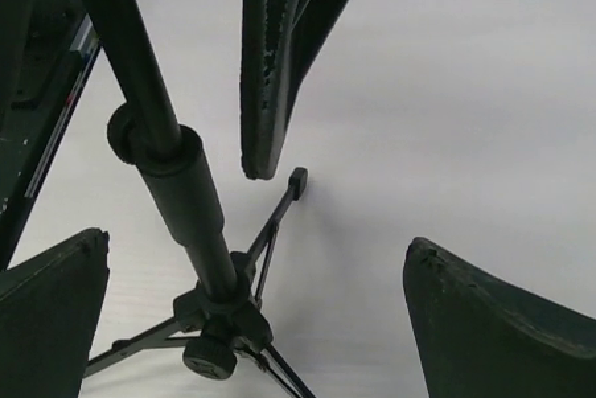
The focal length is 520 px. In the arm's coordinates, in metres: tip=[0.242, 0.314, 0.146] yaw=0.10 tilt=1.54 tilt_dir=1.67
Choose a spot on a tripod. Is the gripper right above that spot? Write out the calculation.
Tripod: at (221, 308)
Spot straight below the gripper: (278, 384)
Error right in the picture: about -0.019 m
Error up in the picture: about 0.012 m
Picture right, in the arm's axes = (cos(yaw), sin(yaw)) = (cos(0.10), sin(0.10)) = (0.995, 0.100)
Picture up, in the arm's axes = (-sin(yaw), cos(yaw)) = (-0.100, 0.995)
Move = error right * picture right + error up * picture up = -0.019 * (0.995, 0.100) + 0.012 * (-0.100, 0.995) = (-0.020, 0.010) m
New position = tip + move = (0.242, 0.314) + (-0.020, 0.010) = (0.222, 0.324) m
Distance to move = sqrt((-0.020)^2 + 0.010^2) = 0.022 m
Lined up (within 0.02 m)? 0.022 >= 0.02, so no
